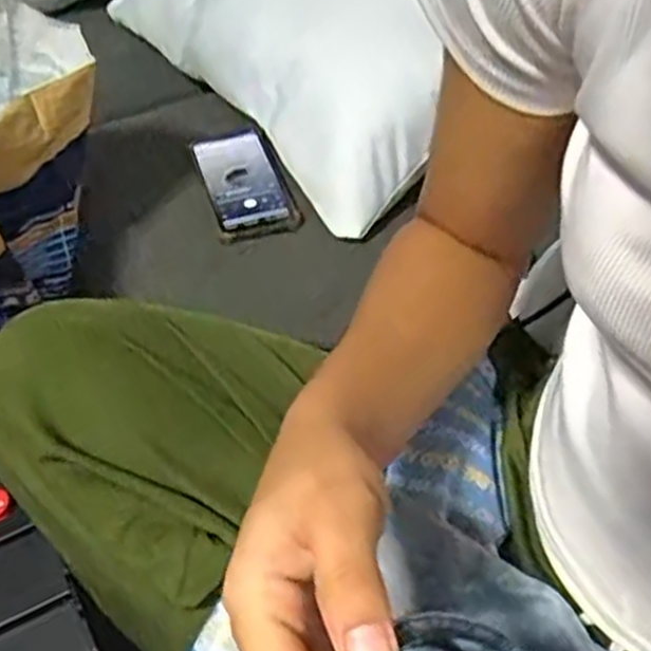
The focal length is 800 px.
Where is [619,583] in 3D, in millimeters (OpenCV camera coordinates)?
(135, 119, 365)

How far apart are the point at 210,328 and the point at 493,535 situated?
0.22 meters

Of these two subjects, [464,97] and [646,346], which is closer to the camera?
[646,346]

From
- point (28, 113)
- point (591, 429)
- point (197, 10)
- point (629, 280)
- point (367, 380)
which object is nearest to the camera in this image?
point (629, 280)

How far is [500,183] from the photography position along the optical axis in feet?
1.26

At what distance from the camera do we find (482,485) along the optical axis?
0.44 metres

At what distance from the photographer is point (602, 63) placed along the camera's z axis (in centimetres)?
25.7

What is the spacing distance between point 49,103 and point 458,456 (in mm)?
414

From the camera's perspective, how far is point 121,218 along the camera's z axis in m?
0.76

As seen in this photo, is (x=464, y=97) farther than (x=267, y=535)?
Yes

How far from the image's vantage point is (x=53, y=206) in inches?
26.94

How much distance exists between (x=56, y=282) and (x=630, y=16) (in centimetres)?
59.4

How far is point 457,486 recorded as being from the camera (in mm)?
434

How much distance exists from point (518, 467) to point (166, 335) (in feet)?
0.73

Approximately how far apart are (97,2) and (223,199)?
45.5 cm

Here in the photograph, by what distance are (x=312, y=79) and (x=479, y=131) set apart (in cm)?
40.7

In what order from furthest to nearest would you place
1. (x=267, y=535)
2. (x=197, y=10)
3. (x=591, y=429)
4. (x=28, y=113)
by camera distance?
1. (x=197, y=10)
2. (x=28, y=113)
3. (x=591, y=429)
4. (x=267, y=535)

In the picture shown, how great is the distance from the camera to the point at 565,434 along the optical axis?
40.1 cm

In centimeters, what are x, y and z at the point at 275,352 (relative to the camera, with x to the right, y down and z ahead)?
(-3.2, 1.8, 50.7)

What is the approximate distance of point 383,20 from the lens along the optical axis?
75.0 cm

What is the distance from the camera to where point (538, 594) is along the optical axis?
384mm

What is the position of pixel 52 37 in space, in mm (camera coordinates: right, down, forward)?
(-233, -244, 688)

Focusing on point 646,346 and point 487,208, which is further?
point 487,208
